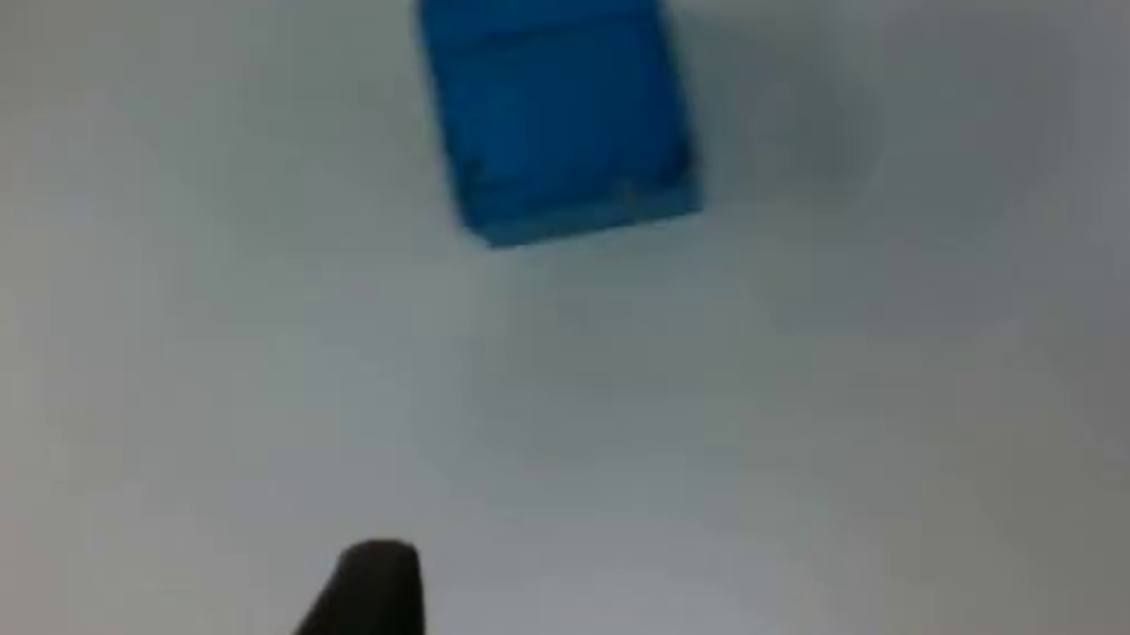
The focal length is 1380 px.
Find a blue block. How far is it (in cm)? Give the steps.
Pixel: (554, 73)
Edge pixels: (442, 126), (677, 78)
Span in the image = √((677 − 442)² + (126 − 78)²) = 240 px
Actual span ≈ 4.8 cm
Depth = focal length × actual span ÷ span in the image = 1380 × 4.8 ÷ 240 = 27.6 cm
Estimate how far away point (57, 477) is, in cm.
33.5
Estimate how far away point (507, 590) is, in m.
0.315
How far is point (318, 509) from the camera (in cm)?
32.4
